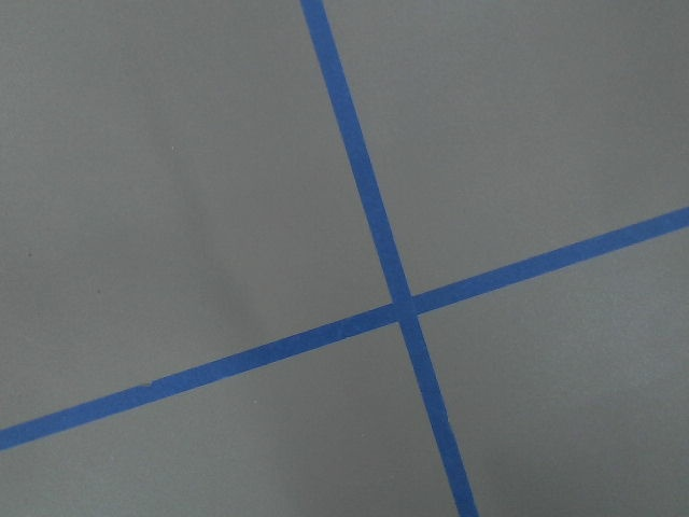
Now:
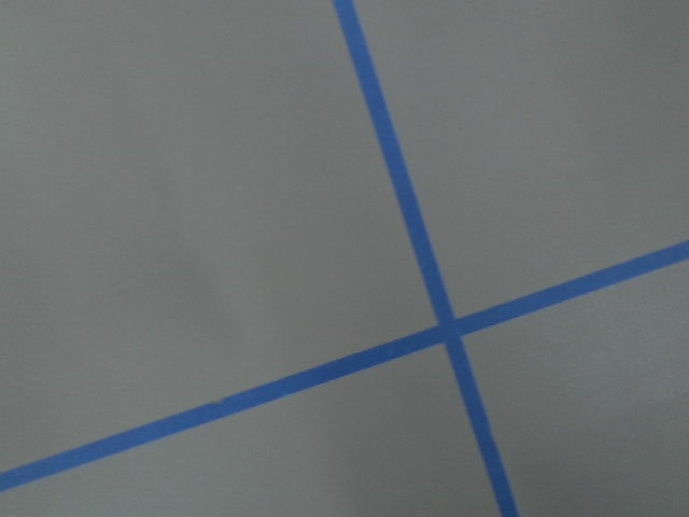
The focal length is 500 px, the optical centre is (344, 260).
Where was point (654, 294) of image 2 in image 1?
[629, 271]
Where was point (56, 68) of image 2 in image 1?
out of view
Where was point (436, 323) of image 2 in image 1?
[391, 301]
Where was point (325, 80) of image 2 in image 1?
[268, 24]
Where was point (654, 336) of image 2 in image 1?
[628, 317]
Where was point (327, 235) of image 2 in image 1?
[270, 201]
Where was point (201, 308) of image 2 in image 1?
[129, 281]
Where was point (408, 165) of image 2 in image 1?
[361, 123]
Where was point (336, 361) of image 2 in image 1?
[279, 341]
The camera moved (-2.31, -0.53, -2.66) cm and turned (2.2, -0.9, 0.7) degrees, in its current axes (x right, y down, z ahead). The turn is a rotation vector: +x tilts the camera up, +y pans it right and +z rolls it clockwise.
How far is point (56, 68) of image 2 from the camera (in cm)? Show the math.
Match in image 1: out of view, so can't triangulate
Depth by eye ≈ 25.8 cm
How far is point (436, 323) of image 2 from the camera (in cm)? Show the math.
Match in image 1: (391, 301)
Lens distortion: small
With the camera's turn undone = (391, 301) rotated by (-2.2, 0.9, -0.7) degrees = (400, 320)
Parallax in x = 400 - 436 = -36 px
Pixels from centre = 400 - 344 = 56 px
Depth = (focal length · move right - pixels from centre · move ahead) / parallax = (500 · (-2.31) - 56 · (-2.66)) / (-36) = (-1155 - (-148.96)) / (-36) = -1006.04 / (-36) = 27.9 cm
